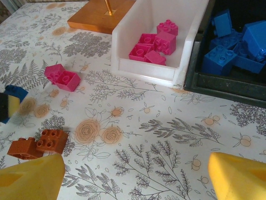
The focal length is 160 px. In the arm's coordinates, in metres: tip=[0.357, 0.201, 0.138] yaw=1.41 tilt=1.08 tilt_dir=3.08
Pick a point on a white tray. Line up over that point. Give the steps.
White tray: at (145, 68)
Where the gripper would land: (155, 190)
Offset right in the picture ≈ 0.003 m
Offset up in the picture ≈ 0.156 m
Picture right, in the arm's axes = (cos(yaw), sin(yaw)) = (cos(1.41), sin(1.41)) = (0.160, 0.987)
Picture up, in the arm's axes = (-sin(yaw), cos(yaw)) = (-0.987, 0.160)
Move = offset right × picture right + offset up × picture up = 0.003 × (0.160, 0.987) + 0.156 × (-0.987, 0.160) = (-0.153, 0.028) m
New position = tip + move = (0.357, 0.201) + (-0.153, 0.028) = (0.204, 0.229) m
Length of the move = √((-0.153)² + 0.028²) = 0.156 m
Lined up before the move (within 0.02 m)? 0.156 ≥ 0.02, so no
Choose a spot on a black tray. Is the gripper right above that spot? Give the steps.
Black tray: at (220, 89)
Where the gripper would land: (155, 190)
Offset right in the picture ≈ 0.097 m
Offset up in the picture ≈ 0.107 m
Picture right, in the arm's axes = (cos(yaw), sin(yaw)) = (cos(1.41), sin(1.41)) = (0.160, 0.987)
Picture up, in the arm's axes = (-sin(yaw), cos(yaw)) = (-0.987, 0.160)
Move = offset right × picture right + offset up × picture up = 0.097 × (0.160, 0.987) + 0.107 × (-0.987, 0.160) = (-0.090, 0.113) m
New position = tip + move = (0.357, 0.201) + (-0.090, 0.113) = (0.267, 0.314) m
Length of the move = √((-0.090)² + 0.113²) = 0.144 m
Lined up (within 0.02 m)? 0.144 ≥ 0.02, so no
